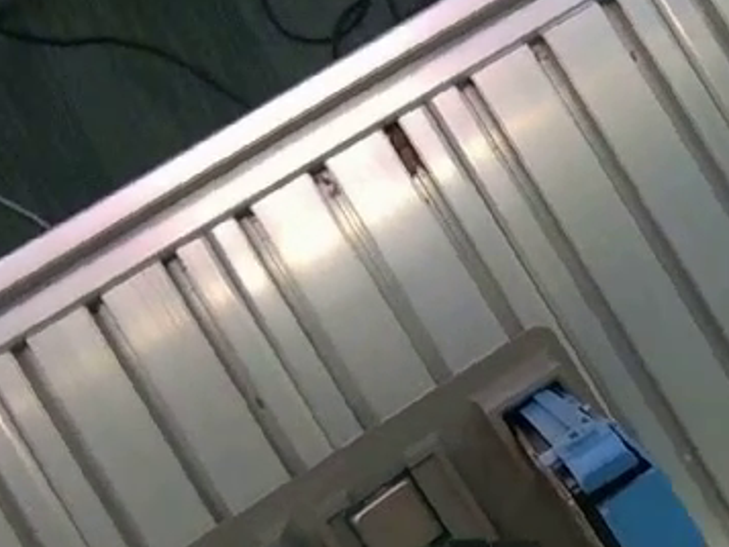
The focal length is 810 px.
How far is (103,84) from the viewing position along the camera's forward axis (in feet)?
4.08

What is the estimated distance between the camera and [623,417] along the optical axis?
0.37m

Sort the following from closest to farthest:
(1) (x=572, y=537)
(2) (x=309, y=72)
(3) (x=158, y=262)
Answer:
1. (1) (x=572, y=537)
2. (3) (x=158, y=262)
3. (2) (x=309, y=72)

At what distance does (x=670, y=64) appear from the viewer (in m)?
0.38

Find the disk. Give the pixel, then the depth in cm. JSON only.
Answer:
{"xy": [654, 529], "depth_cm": 21.3}

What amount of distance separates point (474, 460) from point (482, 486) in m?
0.01

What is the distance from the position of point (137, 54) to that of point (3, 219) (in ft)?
1.04

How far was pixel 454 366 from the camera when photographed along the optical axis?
1.232ft

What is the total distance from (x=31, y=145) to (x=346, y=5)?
515 millimetres

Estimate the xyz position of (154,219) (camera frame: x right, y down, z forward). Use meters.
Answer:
(-0.099, -0.026, 0.396)

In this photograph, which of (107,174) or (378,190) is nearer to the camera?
(378,190)

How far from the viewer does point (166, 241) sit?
1.263 ft

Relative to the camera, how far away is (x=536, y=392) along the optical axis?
329 millimetres

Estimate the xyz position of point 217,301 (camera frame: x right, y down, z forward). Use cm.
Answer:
(-6.7, 1.3, 38.4)

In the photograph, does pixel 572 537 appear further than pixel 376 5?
No

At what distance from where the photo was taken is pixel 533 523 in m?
0.36

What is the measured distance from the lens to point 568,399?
1.009 feet

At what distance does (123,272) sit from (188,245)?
1.29 inches
